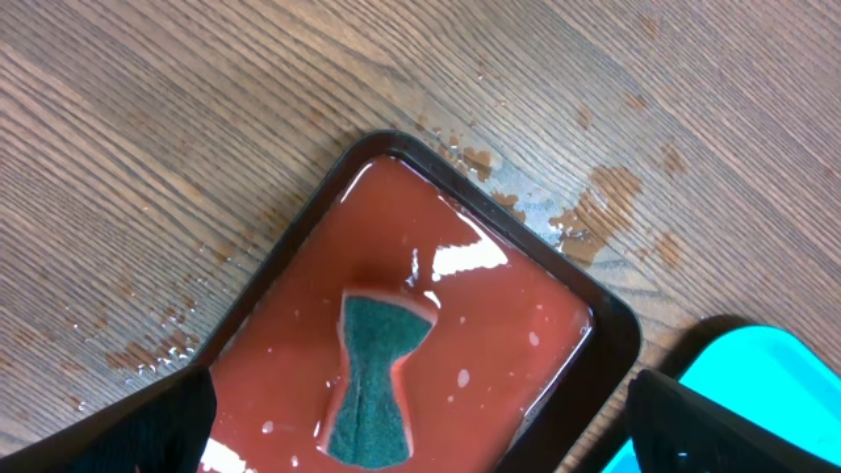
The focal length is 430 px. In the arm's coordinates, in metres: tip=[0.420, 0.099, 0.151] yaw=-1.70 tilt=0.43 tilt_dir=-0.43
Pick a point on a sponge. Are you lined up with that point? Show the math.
Sponge: pixel (386, 321)
Where the gripper would land: (384, 282)
Error right in the picture ≈ 0.000 m
Error up in the picture ≈ -0.016 m
Picture right, in the arm's axes = (cos(yaw), sin(yaw)) = (cos(-1.70), sin(-1.70)) = (-0.129, -0.992)
Picture up, in the arm's axes = (-sin(yaw), cos(yaw)) = (0.992, -0.129)
Move = error right · picture right + error up · picture up = 0.000 · (-0.129, -0.992) + (-0.016) · (0.992, -0.129) = (-0.016, 0.002) m
New position = tip + move = (0.420, 0.099) + (-0.016, 0.002) = (0.404, 0.101) m
Distance to move = √((-0.016)² + 0.002²) = 0.016 m
Lined up (within 0.02 m)? 0.016 < 0.02, so yes
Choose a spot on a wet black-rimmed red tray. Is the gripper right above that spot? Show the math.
Wet black-rimmed red tray: pixel (597, 369)
Where the gripper would land: (384, 282)
Error right in the picture ≈ 0.125 m
Error up in the picture ≈ -0.051 m
Picture right, in the arm's axes = (cos(yaw), sin(yaw)) = (cos(-1.70), sin(-1.70)) = (-0.129, -0.992)
Picture up, in the arm's axes = (-sin(yaw), cos(yaw)) = (0.992, -0.129)
Move = error right · picture right + error up · picture up = 0.125 · (-0.129, -0.992) + (-0.051) · (0.992, -0.129) = (-0.067, -0.117) m
New position = tip + move = (0.420, 0.099) + (-0.067, -0.117) = (0.353, -0.018) m
Distance to move = √((-0.067)² + (-0.117)²) = 0.135 m
Lined up (within 0.02 m)? 0.135 ≥ 0.02, so no
